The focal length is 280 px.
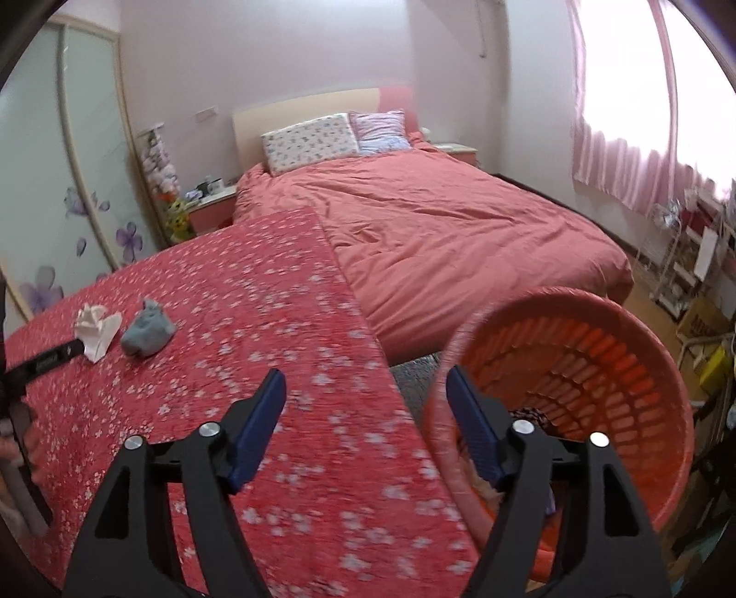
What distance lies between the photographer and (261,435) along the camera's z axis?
8.3 cm

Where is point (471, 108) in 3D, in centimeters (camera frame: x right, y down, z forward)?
(102.7, -190.7, 221.7)

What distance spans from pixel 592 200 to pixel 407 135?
171.0 centimetres

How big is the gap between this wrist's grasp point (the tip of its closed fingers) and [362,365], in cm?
8.0

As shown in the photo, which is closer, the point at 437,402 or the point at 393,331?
the point at 437,402

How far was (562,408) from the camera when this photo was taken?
0.316m

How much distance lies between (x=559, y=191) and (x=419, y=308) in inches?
96.85

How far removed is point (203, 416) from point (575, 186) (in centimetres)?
282.9

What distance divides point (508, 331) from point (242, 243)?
1.252 ft

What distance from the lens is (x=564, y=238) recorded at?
0.806 m

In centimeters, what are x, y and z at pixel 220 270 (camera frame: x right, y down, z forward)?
(-20.0, -4.0, 34.4)

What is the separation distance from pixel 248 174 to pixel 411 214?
1.336 metres

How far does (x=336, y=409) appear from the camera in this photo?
18.1 cm

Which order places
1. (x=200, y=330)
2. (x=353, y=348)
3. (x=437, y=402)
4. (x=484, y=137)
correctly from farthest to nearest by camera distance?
(x=484, y=137)
(x=200, y=330)
(x=353, y=348)
(x=437, y=402)

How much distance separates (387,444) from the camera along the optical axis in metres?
0.158

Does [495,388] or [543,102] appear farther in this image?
[543,102]

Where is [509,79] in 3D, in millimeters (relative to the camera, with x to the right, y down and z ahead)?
(1452, -2267, 1974)

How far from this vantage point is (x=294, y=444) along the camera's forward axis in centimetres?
16.1

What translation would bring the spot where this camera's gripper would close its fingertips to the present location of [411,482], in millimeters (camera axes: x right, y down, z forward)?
(23, 68, 8)

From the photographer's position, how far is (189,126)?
5.159 ft

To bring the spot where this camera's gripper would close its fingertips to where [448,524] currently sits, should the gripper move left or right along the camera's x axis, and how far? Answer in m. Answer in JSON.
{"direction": "right", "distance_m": 0.042}

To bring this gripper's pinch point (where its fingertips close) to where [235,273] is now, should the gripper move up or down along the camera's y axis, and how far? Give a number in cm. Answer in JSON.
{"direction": "up", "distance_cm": 7.1}

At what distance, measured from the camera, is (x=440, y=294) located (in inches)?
25.59

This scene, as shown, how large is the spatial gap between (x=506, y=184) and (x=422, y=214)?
2.130ft

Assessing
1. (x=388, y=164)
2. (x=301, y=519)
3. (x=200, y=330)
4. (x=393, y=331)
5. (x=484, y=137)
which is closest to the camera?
(x=301, y=519)

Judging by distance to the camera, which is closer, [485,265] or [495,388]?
[495,388]

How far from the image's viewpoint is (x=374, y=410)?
17.8 cm
